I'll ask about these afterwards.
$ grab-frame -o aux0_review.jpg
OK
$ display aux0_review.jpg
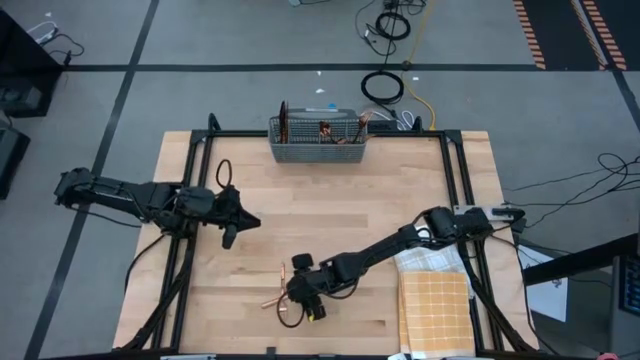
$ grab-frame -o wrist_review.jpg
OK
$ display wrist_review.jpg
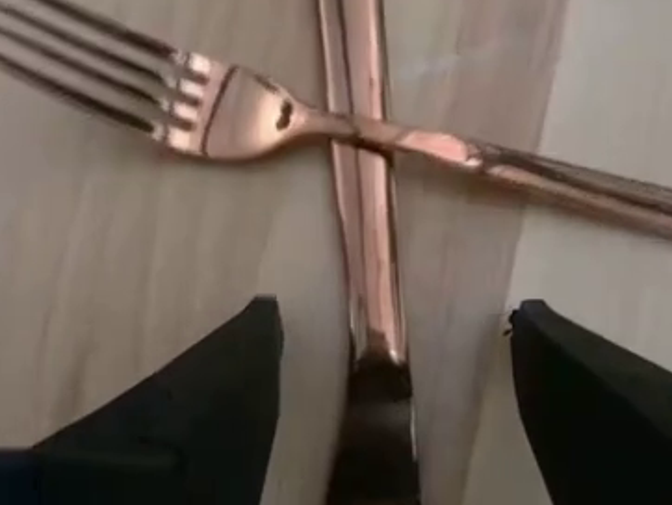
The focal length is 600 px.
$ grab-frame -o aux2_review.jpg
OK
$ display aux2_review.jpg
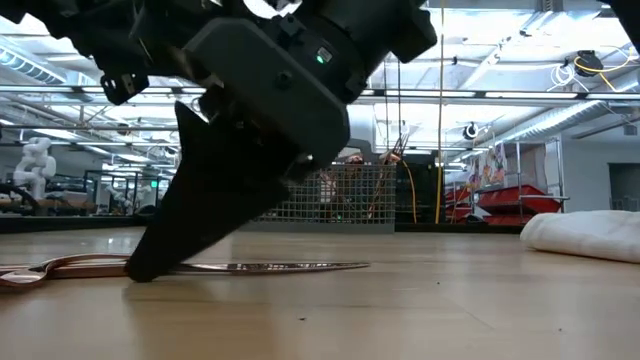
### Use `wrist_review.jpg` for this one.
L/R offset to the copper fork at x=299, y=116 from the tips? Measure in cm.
1.8 centimetres to the left

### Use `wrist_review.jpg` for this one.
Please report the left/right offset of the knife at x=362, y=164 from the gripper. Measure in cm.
0.6 centimetres to the left

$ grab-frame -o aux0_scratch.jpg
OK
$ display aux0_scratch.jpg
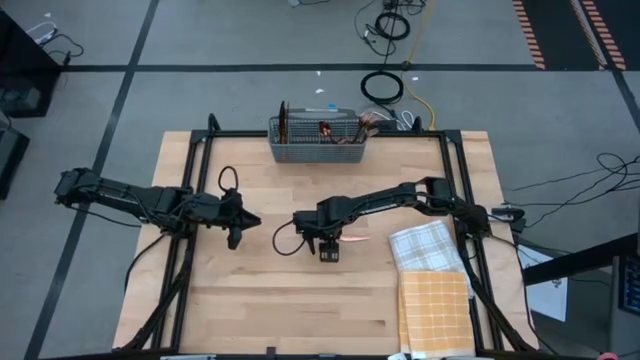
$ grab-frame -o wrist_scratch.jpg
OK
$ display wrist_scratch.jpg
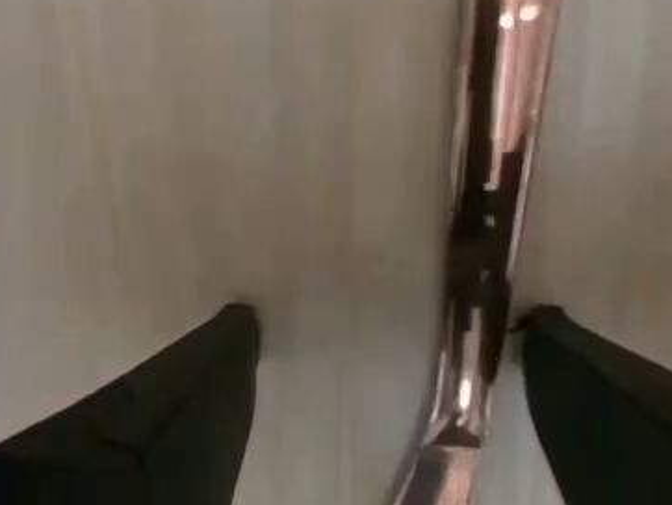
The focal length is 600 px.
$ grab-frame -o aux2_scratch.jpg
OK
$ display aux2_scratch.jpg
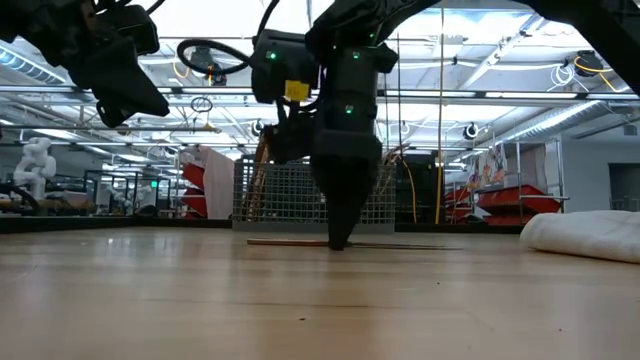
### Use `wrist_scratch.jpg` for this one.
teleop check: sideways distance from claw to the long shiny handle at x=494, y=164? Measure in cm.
1.1 centimetres to the right

